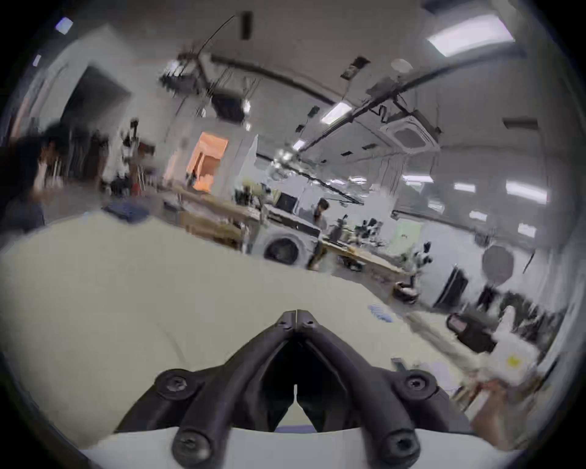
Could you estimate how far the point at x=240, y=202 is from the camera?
The depth is 283.2 cm.
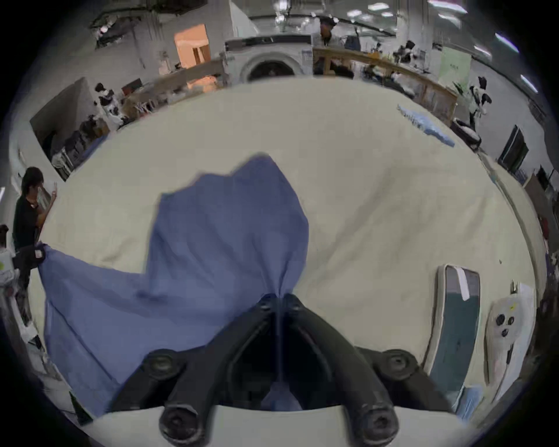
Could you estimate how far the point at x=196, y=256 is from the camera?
The depth is 18.7 cm.
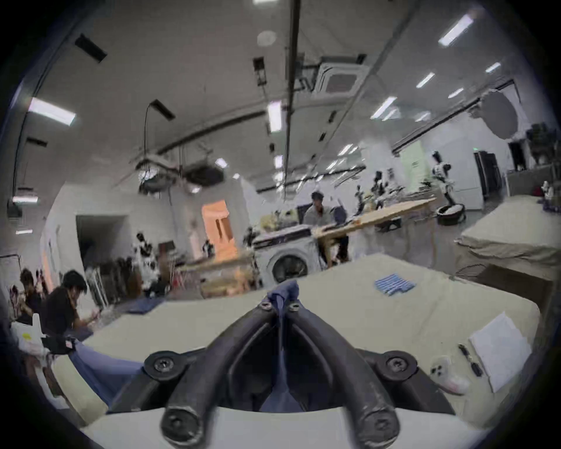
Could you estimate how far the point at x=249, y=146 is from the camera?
The depth is 804.7 cm.
